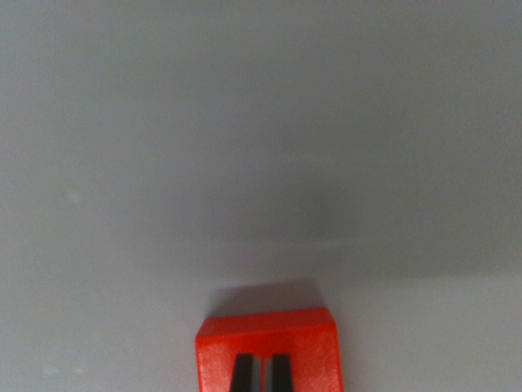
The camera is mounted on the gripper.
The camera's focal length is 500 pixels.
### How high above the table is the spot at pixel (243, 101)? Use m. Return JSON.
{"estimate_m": 0.000}

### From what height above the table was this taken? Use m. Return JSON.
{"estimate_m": 0.170}

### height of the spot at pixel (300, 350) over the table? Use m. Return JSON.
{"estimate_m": 0.020}

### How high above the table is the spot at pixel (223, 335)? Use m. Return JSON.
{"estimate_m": 0.020}

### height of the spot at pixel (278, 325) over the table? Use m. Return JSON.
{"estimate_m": 0.015}

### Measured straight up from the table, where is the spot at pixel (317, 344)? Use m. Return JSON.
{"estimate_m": 0.020}

